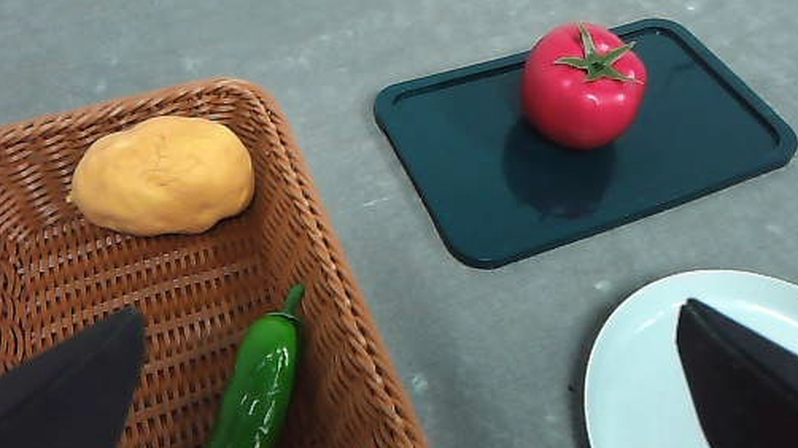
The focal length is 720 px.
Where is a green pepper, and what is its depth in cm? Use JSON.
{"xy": [253, 412], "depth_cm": 32.8}
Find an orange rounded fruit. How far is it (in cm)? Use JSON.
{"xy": [162, 173], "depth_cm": 38.4}
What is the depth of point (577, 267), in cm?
44.3
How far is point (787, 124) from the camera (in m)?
0.53
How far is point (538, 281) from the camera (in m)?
0.43
